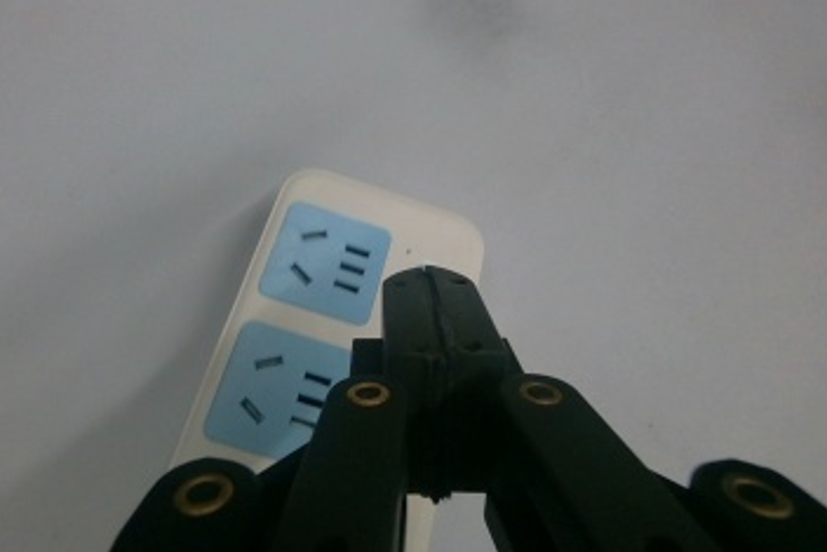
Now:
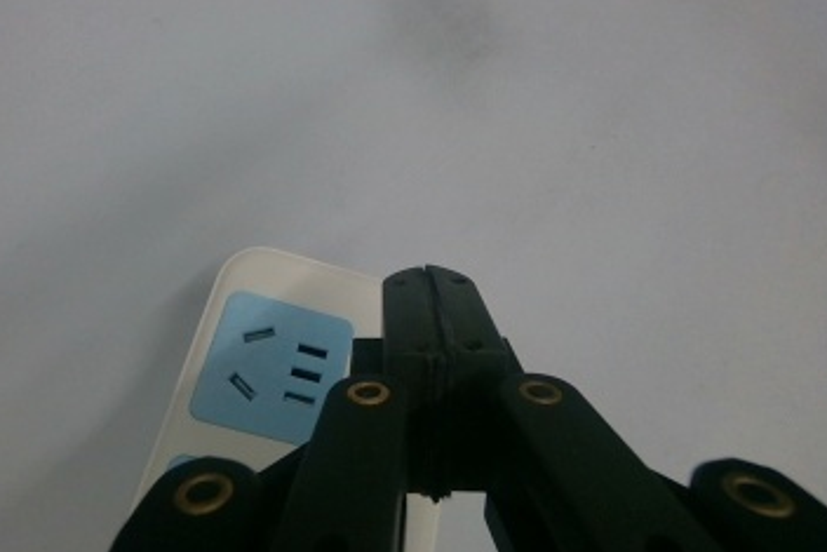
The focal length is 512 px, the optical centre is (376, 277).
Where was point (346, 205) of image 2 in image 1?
[383, 153]
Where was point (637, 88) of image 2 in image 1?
[645, 67]
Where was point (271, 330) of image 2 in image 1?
[324, 233]
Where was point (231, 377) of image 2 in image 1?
[292, 267]
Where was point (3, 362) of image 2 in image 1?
[99, 261]
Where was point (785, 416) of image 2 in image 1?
[770, 353]
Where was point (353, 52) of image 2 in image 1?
[391, 27]
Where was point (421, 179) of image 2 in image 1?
[448, 135]
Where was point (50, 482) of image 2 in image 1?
[136, 357]
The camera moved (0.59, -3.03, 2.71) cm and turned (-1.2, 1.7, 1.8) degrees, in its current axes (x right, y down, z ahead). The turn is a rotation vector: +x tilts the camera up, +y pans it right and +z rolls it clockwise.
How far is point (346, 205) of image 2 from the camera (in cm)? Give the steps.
Match in image 1: (383, 153)
Lens distortion: small
Without the rotation = (383, 153) rotated by (1.2, -1.7, -1.8) degrees = (364, 142)
Shift in y = 142 - 205 = -63 px
Pixels from centre = 142 - 277 = -135 px
Depth = (focal length × move down - pixels from centre × move ahead) / shift = (512 × (-3.03) - (-135) × 2.71) / (-63) = (-1551.36 - (-365.85)) / (-63) = -1185.51 / (-63) = 18.8 cm
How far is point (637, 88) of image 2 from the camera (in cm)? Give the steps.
Match in image 1: (645, 67)
Lens distortion: small
Without the rotation = (645, 67) rotated by (1.2, -1.7, -1.8) degrees = (621, 49)
Shift in y = 49 - 88 = -39 px
Pixels from centre = 49 - 277 = -228 px
Depth = (focal length × move down - pixels from centre × move ahead) / shift = (512 × (-3.03) - (-228) × 2.71) / (-39) = (-1551.36 - (-617.88)) / (-39) = -933.48 / (-39) = 23.9 cm
